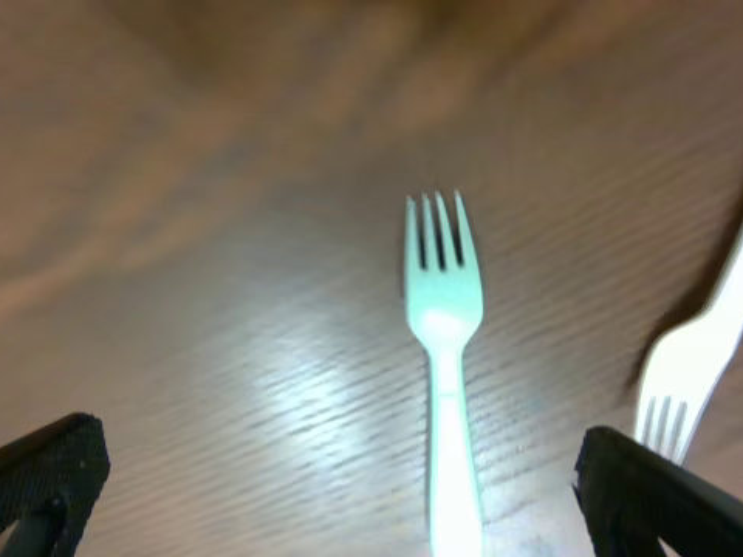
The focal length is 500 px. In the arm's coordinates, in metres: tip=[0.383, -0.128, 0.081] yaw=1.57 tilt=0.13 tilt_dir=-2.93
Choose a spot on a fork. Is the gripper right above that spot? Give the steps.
Fork: pixel (443, 293)
Going straight down, the gripper lands at: (345, 296)
Offset right in the picture ~ 0.033 m
Offset up in the picture ~ 0.005 m
Picture right, in the arm's axes = (cos(yaw), sin(yaw)) = (cos(1.57), sin(1.57)) = (0.001, 1.000)
Picture up, in the arm's axes = (-sin(yaw), cos(yaw)) = (-1.000, 0.001)
Move = offset right * picture right + offset up * picture up = 0.033 * (0.001, 1.000) + 0.005 * (-1.000, 0.001) = (-0.005, 0.033) m
Goal = tip + move = (0.383, -0.128) + (-0.005, 0.033) = (0.378, -0.095) m
Length of the move = sqrt((-0.005)**2 + 0.033**2) = 0.033 m
Lined up (within 0.02 m)? 0.033 >= 0.02, so no
